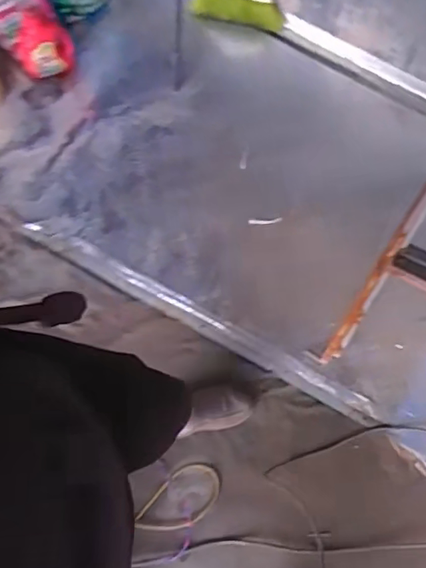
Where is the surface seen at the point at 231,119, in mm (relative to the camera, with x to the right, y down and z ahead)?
(65, -486, 1602)

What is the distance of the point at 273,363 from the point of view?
1.308 m

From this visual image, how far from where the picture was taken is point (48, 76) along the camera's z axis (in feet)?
5.479

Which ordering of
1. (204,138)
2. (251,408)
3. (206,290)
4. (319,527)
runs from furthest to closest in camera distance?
(204,138) > (206,290) > (251,408) > (319,527)

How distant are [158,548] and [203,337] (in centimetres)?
50.0

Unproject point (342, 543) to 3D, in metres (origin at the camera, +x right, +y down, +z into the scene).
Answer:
(0.294, 0.590, 1.127)

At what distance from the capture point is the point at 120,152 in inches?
63.36

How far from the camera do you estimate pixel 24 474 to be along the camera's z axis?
35.2 cm

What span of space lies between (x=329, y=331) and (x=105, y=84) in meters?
1.011

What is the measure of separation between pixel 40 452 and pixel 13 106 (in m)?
1.518

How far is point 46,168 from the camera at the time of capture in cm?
161.0

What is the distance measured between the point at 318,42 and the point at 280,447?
1.212m

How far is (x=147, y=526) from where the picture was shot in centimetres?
118.0

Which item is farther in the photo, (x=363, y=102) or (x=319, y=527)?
(x=363, y=102)

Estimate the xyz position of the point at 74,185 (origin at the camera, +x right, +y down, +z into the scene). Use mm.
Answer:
(-385, -275, 1579)

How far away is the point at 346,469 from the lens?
47.08 inches

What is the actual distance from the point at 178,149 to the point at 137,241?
322 mm

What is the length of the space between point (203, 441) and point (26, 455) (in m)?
0.945

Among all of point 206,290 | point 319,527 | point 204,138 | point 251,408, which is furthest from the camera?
point 204,138

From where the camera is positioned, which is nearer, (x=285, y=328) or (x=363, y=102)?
(x=285, y=328)

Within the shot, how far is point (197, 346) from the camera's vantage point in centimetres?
135.3

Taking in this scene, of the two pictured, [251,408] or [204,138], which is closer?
[251,408]

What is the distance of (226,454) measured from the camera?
4.069 feet
